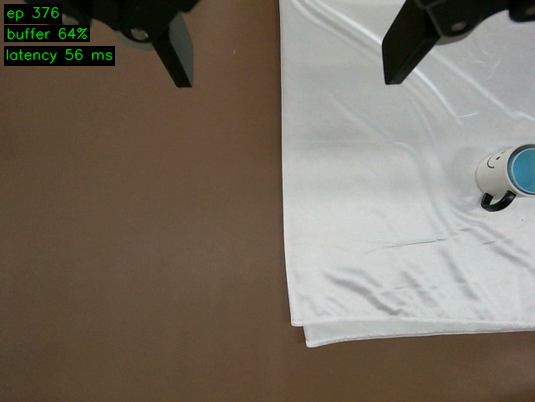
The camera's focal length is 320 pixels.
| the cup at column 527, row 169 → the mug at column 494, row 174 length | 54mm |
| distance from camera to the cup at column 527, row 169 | 530mm |
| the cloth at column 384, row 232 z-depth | 612mm |
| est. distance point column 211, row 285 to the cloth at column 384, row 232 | 339mm |
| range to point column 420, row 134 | 631mm |
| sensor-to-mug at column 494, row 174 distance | 581mm |
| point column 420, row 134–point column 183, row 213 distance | 485mm |
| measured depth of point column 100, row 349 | 586mm |
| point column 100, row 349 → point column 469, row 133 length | 813mm |
